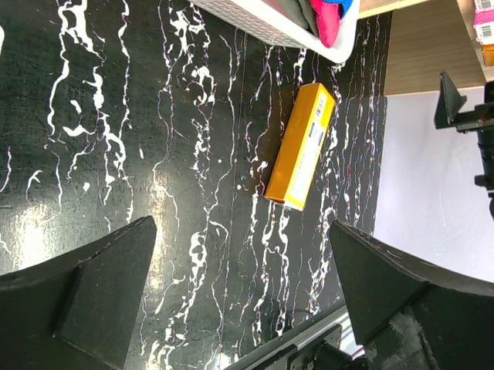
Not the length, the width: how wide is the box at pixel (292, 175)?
Around 5.7 centimeters
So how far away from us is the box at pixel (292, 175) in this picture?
Around 41.5 centimeters
